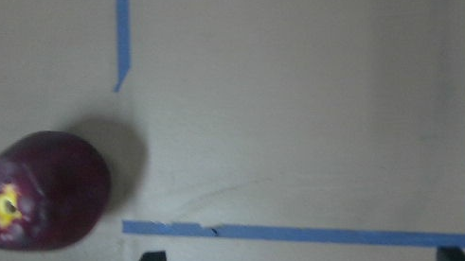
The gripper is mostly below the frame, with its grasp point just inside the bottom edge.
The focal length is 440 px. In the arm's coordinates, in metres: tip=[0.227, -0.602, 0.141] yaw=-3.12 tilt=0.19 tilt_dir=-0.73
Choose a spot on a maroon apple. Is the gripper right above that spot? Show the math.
Maroon apple: pixel (40, 197)
Spot straight below the gripper: (313, 187)
Offset right in the image ≈ -0.159 m
Offset up in the image ≈ 0.004 m
Image right, in the arm's axes = (cos(yaw), sin(yaw)) = (cos(-3.12), sin(-3.12)) = (-1.000, -0.022)
Image up, in the arm's axes = (-sin(yaw), cos(yaw)) = (0.022, -1.000)
Move = offset right × image right + offset up × image up = -0.159 × (-1.000, -0.022) + 0.004 × (0.022, -1.000) = (0.159, -0.001) m
Goal = tip + move = (0.227, -0.602) + (0.159, -0.001) = (0.386, -0.603) m
Distance to move = √(0.159² + (-0.001)²) = 0.159 m
Lined up (within 0.02 m)? 0.159 ≥ 0.02, so no
